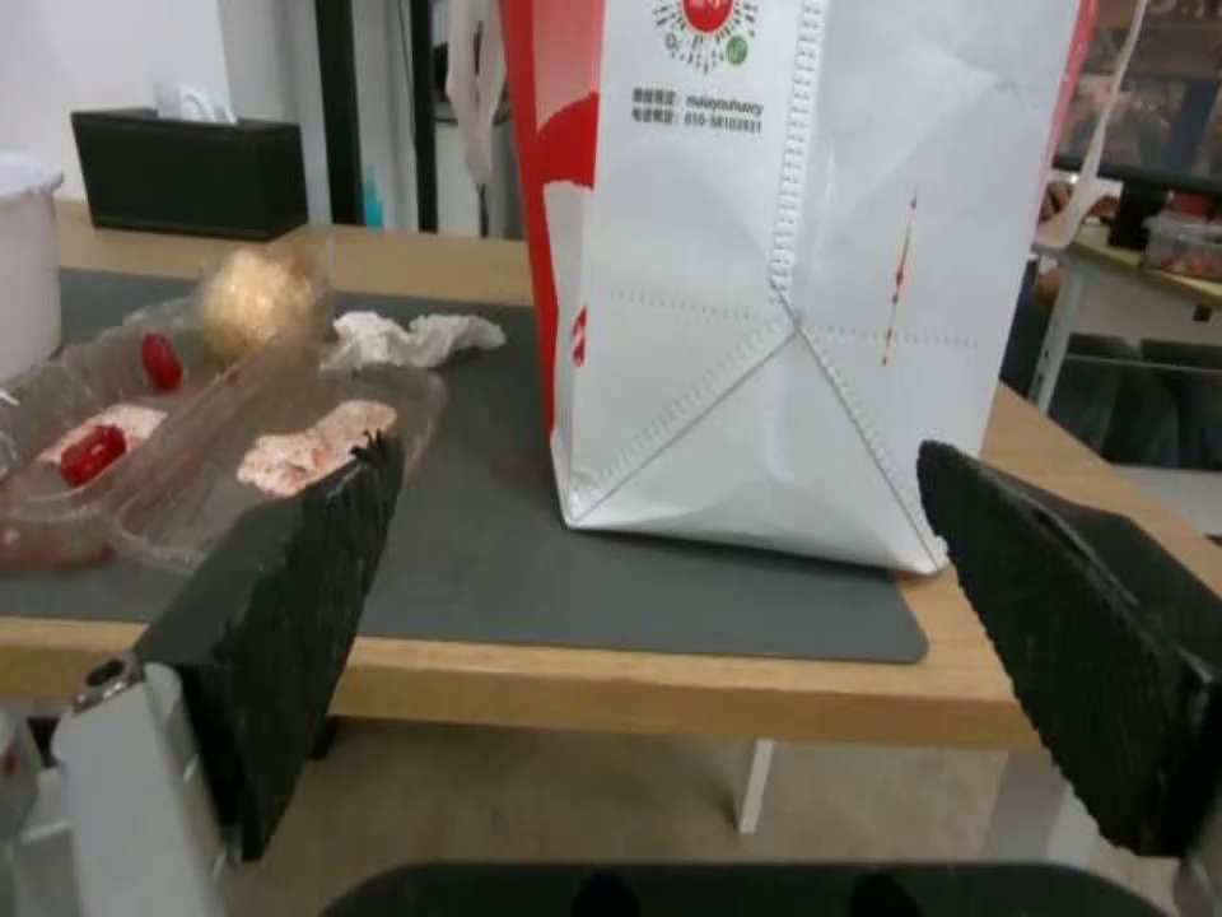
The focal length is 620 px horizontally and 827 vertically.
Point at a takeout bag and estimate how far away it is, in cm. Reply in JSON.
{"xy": [783, 192], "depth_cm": 26.6}
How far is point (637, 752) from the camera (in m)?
1.234
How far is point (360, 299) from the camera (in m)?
0.600
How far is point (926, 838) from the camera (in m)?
1.162
